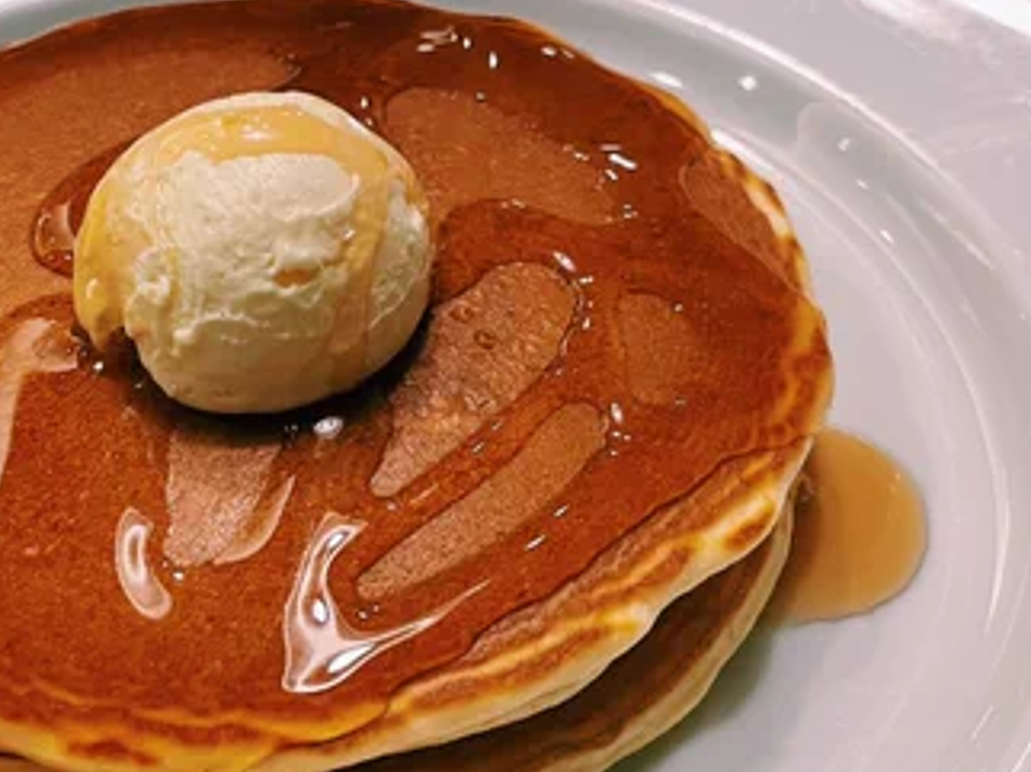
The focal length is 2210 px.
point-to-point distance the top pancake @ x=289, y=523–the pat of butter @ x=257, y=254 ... 0.030 m.
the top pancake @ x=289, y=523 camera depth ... 0.241 m.
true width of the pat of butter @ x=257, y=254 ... 0.040 m.
